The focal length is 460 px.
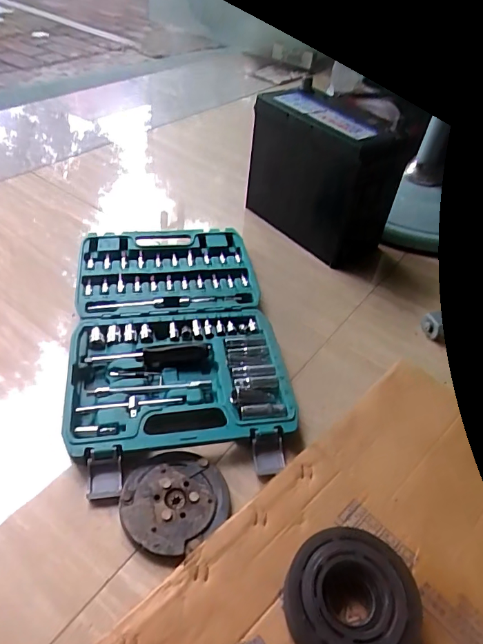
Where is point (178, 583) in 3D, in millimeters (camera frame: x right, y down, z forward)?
(-53, 218, 381)

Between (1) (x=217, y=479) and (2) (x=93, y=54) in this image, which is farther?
(2) (x=93, y=54)

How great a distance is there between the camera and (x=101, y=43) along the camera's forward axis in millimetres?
2070

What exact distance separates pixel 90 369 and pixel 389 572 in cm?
37.2

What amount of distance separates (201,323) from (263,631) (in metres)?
0.343

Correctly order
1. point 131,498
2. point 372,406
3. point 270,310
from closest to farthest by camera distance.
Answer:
point 131,498 → point 372,406 → point 270,310

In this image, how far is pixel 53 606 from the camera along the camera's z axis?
37.9 cm

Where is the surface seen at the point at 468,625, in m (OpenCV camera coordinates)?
(0.186, 0.250, 0.376)

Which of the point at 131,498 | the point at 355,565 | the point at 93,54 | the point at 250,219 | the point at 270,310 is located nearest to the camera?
the point at 355,565

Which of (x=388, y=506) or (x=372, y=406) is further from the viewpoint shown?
(x=372, y=406)

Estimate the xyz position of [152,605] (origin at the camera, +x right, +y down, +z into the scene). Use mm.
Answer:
(-72, 229, 369)

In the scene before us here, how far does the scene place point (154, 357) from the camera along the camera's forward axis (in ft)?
1.814

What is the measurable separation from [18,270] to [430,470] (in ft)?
2.032

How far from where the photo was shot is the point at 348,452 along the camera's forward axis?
1.582 ft

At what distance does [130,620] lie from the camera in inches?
14.22

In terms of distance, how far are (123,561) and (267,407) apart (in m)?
0.203

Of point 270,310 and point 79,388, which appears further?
point 270,310

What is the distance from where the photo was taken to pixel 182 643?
354 mm

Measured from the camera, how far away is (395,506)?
17.60 inches

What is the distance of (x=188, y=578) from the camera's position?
0.385 meters

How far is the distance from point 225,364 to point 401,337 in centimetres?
26.1

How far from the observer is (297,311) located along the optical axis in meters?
0.658

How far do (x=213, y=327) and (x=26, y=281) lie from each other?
302 mm
